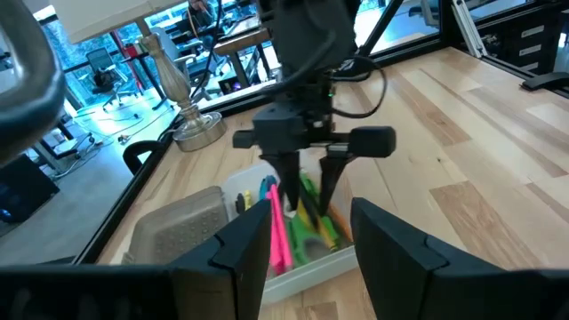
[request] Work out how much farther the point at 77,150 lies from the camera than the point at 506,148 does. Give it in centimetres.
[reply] 329.1 centimeters
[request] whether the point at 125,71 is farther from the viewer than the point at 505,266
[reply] yes
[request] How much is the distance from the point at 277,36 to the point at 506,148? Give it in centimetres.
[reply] 32.3 centimeters
